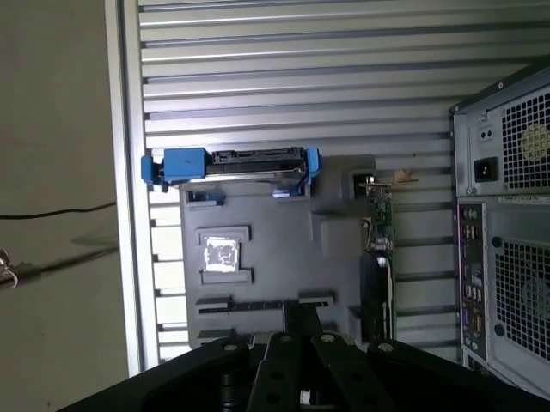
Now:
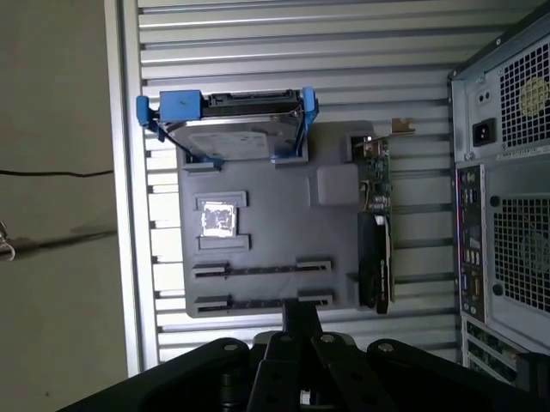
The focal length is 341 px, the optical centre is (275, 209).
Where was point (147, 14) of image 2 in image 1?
[150, 47]
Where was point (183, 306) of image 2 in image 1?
[186, 340]
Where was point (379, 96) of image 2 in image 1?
[381, 130]
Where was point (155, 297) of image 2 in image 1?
[159, 330]
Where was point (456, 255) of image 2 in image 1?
[458, 290]
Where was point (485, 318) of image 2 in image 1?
[486, 356]
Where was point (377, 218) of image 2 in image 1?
[379, 259]
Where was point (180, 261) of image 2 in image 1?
[182, 293]
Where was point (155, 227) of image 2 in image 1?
[157, 260]
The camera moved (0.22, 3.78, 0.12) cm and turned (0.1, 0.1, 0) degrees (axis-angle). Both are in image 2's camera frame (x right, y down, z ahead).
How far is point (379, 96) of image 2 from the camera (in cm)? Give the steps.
Same point in image 1: (381, 130)
Lens distortion: small
With the camera's turn undone = (381, 130) rotated by (-0.1, -0.1, 0) degrees = (380, 131)
Parallax in y = 131 - 96 = 35 px
Pixels from centre = 131 - 209 = -78 px
Depth = (focal length · move down - pixels from centre · move ahead) / parallax = (341 · 3.78 - (-78) · 0.12) / 35 = (1288.98 - (-9.36)) / 35 = 1298.34 / 35 = 37.1 cm
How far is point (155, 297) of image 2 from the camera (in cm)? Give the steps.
Same point in image 1: (159, 330)
Lens distortion: small
With the camera's turn undone = (159, 330) rotated by (-0.1, -0.1, 0) degrees = (158, 331)
Parallax in y = 331 - 297 = 34 px
Pixels from centre = 331 - 209 = 122 px
Depth = (focal length · move down - pixels from centre · move ahead) / parallax = (341 · 3.78 - 122 · 0.12) / 34 = (1288.98 - 14.64) / 34 = 1274.34 / 34 = 37.5 cm
